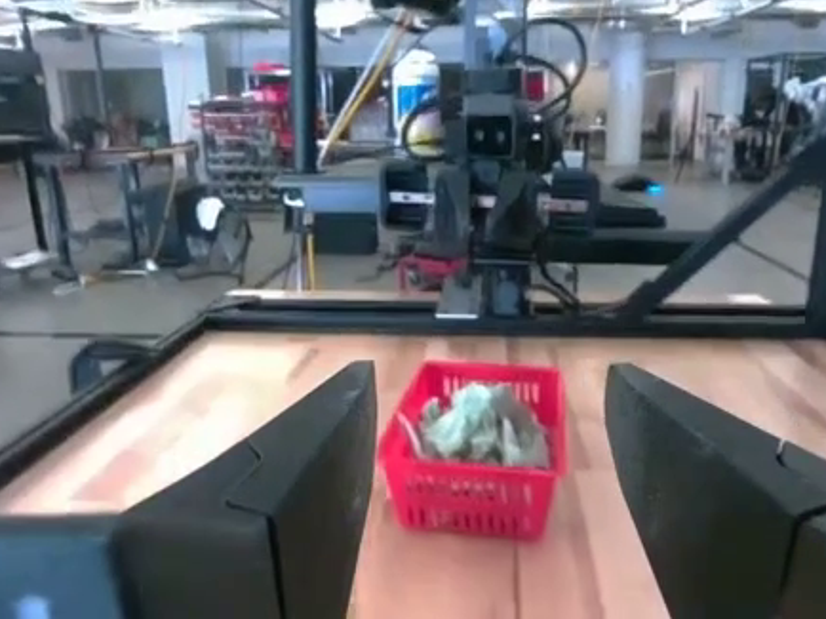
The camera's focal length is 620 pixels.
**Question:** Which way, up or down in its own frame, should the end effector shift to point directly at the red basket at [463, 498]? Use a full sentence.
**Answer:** To aim directly at the red basket at [463, 498], the end effector must shift, in its own frame, down.

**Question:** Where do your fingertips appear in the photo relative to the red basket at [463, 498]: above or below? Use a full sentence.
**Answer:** The fingertips appear above the red basket at [463, 498] in the photo.

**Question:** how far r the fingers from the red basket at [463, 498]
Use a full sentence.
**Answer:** The straight-line distance between the gripper tips and the red basket at [463, 498] is 27.7 centimetres.

